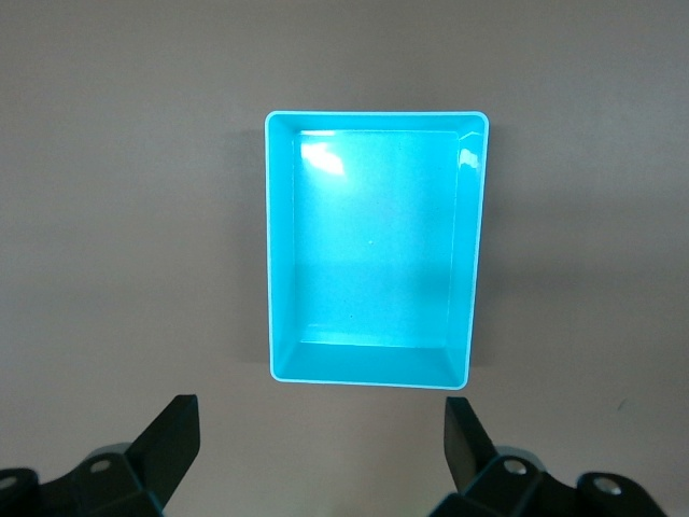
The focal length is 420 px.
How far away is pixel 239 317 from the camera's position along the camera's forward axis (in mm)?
611

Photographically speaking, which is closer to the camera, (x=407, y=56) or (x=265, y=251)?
(x=407, y=56)

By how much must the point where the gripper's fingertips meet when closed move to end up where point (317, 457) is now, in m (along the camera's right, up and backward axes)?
(-0.038, -0.242, -0.487)

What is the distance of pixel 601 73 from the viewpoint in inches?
20.26

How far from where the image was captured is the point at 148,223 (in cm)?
59.1

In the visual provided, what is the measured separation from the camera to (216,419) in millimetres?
649

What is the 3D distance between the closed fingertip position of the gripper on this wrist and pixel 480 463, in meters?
0.07

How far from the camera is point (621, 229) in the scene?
0.55 metres

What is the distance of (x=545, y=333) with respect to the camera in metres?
0.59

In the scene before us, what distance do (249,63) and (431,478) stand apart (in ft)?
2.16

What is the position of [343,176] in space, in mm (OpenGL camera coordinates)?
(-5, 117, -560)

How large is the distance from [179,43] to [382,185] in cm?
32.3

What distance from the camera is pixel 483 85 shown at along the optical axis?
52.6 cm

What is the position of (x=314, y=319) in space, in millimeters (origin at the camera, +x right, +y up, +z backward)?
(-48, -81, -605)

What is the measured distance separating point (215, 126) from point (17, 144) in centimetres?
28.5

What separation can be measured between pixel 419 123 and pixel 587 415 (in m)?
0.49

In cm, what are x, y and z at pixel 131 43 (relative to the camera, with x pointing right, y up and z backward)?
(-28.3, 28.7, -54.1)

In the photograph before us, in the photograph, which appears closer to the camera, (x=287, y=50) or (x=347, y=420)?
(x=287, y=50)

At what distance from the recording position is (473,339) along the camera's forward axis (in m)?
0.60

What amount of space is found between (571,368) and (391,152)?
1.314 feet

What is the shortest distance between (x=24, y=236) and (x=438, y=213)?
23.55 inches

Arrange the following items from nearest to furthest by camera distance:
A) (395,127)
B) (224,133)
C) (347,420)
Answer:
1. (395,127)
2. (224,133)
3. (347,420)

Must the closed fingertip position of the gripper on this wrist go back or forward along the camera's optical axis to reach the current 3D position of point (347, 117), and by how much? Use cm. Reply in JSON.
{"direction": "forward", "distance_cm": 29.9}

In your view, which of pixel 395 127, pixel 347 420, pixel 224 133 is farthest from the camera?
pixel 347 420

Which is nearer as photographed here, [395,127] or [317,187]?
[395,127]

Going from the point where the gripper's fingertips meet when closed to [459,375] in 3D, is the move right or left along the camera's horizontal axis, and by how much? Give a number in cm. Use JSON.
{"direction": "right", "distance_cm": 14.8}

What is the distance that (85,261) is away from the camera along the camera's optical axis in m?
0.61
